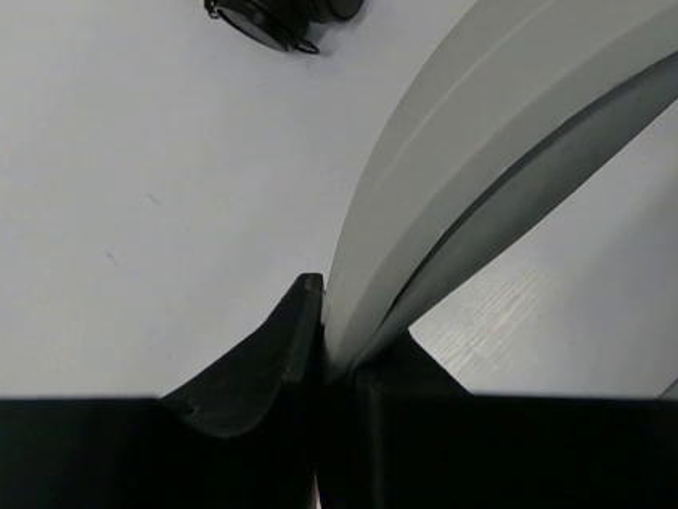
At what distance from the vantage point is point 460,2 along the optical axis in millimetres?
456

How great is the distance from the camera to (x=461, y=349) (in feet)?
1.444

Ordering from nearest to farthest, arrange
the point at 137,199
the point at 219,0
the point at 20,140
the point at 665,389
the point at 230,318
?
the point at 665,389
the point at 219,0
the point at 230,318
the point at 137,199
the point at 20,140

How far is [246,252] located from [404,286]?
42.9 cm

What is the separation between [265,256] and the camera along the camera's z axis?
0.502 metres

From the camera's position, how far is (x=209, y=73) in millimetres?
534

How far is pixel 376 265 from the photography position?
0.085 meters

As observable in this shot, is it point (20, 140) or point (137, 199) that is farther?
point (20, 140)

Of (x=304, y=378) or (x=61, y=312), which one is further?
(x=61, y=312)

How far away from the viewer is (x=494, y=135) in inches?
2.91

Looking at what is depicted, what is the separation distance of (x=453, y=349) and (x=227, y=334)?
7.15 inches

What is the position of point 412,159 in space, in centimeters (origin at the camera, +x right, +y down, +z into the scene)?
(1.0, -1.3, 8.3)

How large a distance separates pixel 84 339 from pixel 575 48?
0.559 meters

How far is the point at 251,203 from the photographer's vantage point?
0.510 m

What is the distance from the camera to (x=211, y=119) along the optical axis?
1.738 feet

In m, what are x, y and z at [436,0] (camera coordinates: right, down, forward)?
(0.073, -0.191, 0.463)

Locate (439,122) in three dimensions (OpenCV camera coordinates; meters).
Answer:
(0.013, -0.017, 0.081)

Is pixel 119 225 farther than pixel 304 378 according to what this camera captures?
Yes

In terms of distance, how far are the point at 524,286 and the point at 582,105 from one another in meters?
0.371

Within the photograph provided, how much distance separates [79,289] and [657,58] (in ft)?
1.860

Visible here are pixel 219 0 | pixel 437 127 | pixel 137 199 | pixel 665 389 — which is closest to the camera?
pixel 437 127

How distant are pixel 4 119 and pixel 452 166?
648 millimetres

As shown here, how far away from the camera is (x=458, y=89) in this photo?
0.262 ft
